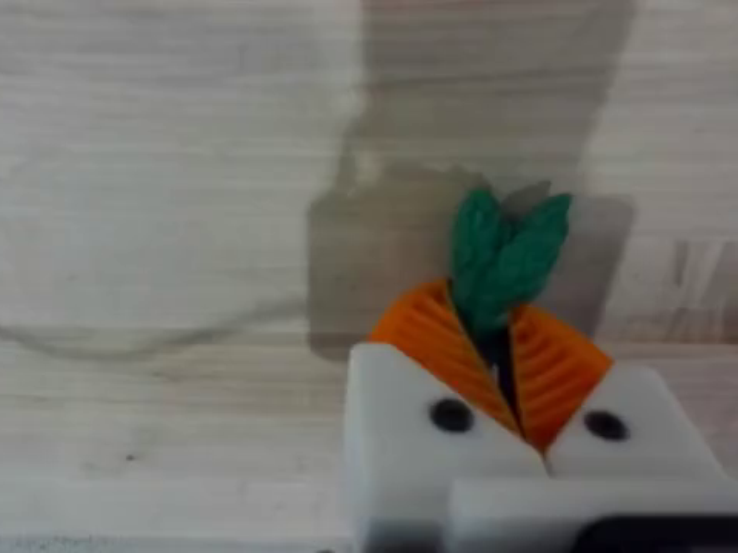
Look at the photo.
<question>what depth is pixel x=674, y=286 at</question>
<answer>I'd estimate 20.6 centimetres.</answer>
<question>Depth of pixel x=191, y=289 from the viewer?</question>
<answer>It's 19.2 centimetres away.</answer>
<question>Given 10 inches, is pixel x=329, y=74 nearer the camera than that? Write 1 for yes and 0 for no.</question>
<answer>1</answer>
